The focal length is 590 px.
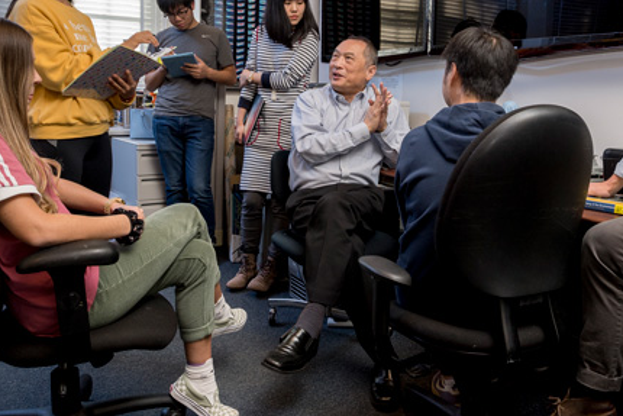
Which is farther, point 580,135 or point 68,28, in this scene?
point 68,28

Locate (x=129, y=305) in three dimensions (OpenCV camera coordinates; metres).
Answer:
(-0.42, 0.22, 1.53)

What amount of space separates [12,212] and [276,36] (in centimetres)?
186

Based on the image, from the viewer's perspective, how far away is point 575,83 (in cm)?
212

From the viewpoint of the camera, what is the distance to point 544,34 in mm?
2142

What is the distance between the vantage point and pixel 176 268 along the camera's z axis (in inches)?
63.8

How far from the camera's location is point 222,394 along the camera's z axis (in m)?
2.03

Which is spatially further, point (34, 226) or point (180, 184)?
point (180, 184)

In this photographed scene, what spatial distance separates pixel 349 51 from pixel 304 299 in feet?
3.51

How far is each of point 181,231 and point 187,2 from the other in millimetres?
1884

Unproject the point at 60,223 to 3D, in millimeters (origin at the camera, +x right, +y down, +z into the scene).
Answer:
(-517, 27, 1357)

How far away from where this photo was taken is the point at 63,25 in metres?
2.19

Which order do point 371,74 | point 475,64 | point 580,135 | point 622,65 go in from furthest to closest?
point 371,74 → point 622,65 → point 475,64 → point 580,135

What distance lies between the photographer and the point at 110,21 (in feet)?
13.9

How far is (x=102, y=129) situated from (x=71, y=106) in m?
0.15

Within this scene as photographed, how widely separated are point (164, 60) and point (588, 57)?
6.32 ft

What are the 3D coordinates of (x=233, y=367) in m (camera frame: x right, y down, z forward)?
(-0.26, 0.55, 2.22)

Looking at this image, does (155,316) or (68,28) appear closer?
(155,316)

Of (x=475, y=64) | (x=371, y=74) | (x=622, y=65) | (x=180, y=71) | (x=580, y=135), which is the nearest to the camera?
(x=580, y=135)

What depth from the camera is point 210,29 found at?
128 inches

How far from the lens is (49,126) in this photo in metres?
2.21

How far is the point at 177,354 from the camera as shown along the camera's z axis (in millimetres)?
2363

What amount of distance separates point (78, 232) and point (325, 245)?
2.56ft
